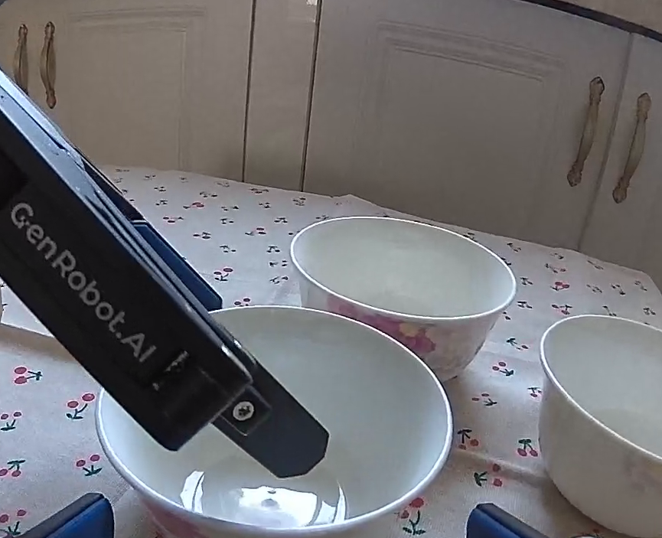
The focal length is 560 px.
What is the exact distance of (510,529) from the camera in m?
0.105

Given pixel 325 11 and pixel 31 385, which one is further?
pixel 325 11

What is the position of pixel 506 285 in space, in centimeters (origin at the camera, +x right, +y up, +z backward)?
(8.5, -0.6, -26.8)

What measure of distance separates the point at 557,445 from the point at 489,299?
3.71 inches

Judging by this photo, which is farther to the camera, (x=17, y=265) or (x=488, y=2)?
(x=488, y=2)

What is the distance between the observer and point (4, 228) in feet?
0.266

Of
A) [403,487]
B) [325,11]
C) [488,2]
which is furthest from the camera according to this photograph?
[325,11]

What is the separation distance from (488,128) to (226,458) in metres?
0.580

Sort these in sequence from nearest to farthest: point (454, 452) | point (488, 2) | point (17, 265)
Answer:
1. point (17, 265)
2. point (454, 452)
3. point (488, 2)

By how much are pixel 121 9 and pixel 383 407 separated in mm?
754

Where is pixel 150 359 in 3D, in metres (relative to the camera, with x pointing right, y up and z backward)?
(-0.029, -0.014, -0.088)

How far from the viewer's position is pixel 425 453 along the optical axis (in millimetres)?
164

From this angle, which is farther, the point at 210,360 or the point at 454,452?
the point at 454,452

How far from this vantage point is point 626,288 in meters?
0.417

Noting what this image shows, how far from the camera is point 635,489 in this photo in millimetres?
166

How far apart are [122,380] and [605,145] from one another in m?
0.693

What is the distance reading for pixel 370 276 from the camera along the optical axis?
31.9cm

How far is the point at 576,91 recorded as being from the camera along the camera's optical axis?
629mm

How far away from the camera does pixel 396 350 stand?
0.654ft

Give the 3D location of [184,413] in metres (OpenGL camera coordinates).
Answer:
(-0.024, -0.024, -0.091)

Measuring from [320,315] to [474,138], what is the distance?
541mm

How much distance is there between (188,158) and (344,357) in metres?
0.656

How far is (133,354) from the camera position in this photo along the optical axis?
0.087m
